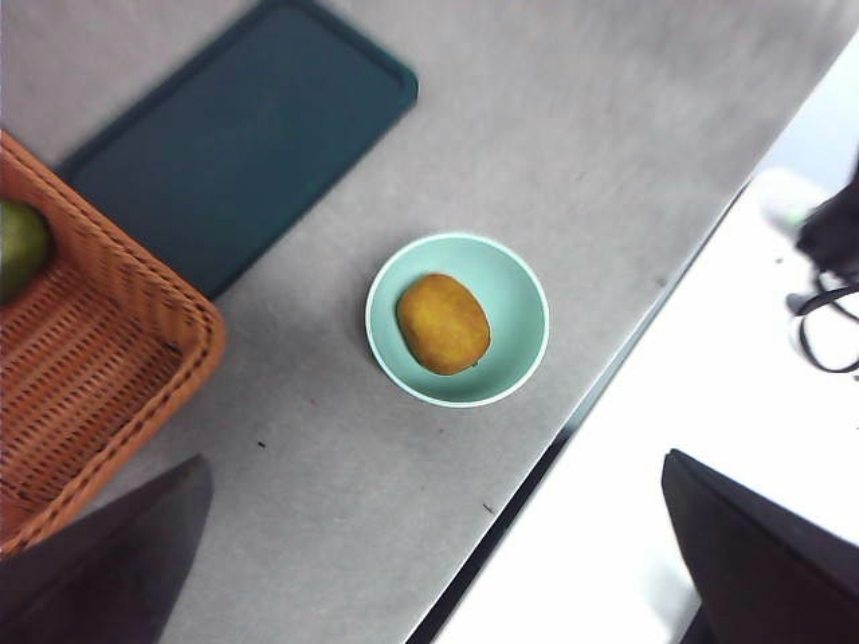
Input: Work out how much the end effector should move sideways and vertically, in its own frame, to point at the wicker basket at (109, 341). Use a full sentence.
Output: The in-plane displacement from the gripper axis to the wicker basket at (109, 341) amounts to 0.225 meters to the left and 0.086 meters down.
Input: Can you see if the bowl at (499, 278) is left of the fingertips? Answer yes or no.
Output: No.
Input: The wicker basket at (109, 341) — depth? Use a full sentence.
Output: From the viewpoint of this photo, the wicker basket is 0.415 meters away.
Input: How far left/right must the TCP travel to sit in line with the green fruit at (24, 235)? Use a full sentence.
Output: The left/right gap between the gripper fingers and the green fruit at (24, 235) measures 0.267 meters to the left.
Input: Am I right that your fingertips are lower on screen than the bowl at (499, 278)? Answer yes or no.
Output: Yes.
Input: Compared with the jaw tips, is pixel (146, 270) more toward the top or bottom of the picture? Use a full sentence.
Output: Pixel (146, 270) is closer to the top edge than the jaw tips.
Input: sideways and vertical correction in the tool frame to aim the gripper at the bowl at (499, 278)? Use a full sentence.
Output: The sideways and vertical offset from the gripper's axis to the bowl at (499, 278) is 0.042 meters to the right and 0.050 meters down.
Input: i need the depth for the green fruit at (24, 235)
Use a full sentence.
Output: The green fruit at (24, 235) sits 0.392 meters from the camera.
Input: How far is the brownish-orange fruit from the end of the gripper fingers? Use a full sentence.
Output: The separation between the fingertips and the brownish-orange fruit measures 0.285 meters.
